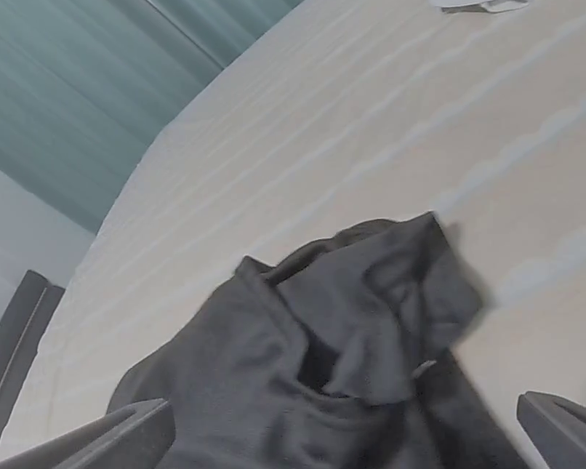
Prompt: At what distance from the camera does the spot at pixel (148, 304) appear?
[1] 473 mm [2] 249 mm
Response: 1

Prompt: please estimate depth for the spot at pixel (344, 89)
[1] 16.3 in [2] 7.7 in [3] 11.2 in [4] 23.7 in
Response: 1

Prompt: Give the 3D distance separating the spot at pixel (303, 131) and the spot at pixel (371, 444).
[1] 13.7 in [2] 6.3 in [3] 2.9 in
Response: 1

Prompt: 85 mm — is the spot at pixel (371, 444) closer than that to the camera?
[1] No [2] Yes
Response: 1

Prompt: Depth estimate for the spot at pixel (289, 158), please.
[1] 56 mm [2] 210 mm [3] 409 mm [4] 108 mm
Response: 3

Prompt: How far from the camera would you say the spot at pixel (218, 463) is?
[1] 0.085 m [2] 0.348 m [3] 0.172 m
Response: 3

